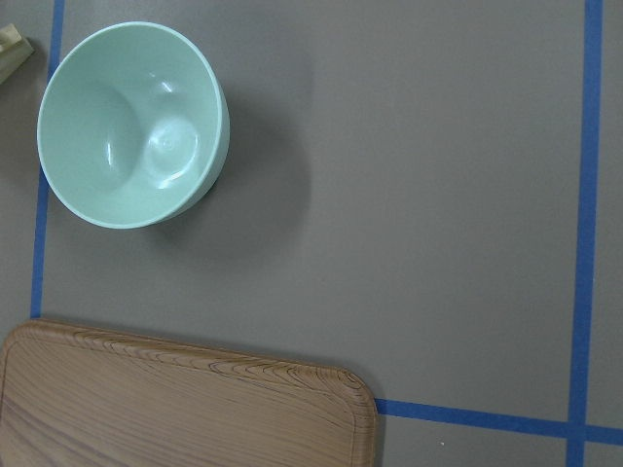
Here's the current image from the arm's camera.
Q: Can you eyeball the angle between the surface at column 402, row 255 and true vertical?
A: approx. 90 deg
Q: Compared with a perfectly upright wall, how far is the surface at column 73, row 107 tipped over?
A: approx. 26 deg
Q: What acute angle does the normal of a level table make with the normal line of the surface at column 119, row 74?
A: approx. 63 deg
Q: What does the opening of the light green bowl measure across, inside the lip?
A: approx. 5.0 inches
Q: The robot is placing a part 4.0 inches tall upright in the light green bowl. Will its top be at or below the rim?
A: no
